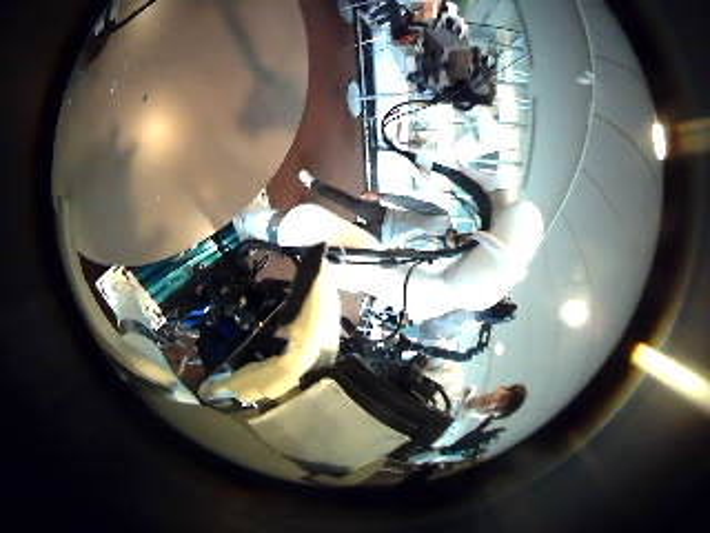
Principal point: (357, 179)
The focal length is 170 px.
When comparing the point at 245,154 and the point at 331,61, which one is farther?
the point at 331,61

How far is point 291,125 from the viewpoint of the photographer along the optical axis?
1.611 feet

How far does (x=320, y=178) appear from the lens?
6.443ft

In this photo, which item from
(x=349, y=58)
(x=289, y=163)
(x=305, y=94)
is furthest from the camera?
(x=349, y=58)

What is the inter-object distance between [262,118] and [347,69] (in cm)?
252.4

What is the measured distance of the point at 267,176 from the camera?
42.5 centimetres

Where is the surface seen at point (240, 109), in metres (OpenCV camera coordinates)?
(-0.278, -0.168, 0.329)

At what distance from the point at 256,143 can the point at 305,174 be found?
1.32 meters

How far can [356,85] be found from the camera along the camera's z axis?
2702mm

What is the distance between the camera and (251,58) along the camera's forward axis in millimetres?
322

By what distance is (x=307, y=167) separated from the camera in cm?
171.9

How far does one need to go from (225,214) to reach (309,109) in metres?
1.59

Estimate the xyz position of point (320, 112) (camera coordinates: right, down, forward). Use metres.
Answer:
(-0.433, -0.793, 1.846)

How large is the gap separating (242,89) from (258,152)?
163mm

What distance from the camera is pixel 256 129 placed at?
378 millimetres

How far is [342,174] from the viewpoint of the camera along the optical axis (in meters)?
2.48

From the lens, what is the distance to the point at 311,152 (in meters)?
1.77

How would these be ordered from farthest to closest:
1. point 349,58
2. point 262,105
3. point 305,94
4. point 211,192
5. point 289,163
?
1. point 349,58
2. point 289,163
3. point 305,94
4. point 262,105
5. point 211,192

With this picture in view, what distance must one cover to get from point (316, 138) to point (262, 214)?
1.53m

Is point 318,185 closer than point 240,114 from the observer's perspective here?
No

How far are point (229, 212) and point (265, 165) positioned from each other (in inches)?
6.02

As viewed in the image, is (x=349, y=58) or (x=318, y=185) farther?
(x=349, y=58)

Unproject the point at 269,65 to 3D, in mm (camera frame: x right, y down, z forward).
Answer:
(-248, -322, 377)
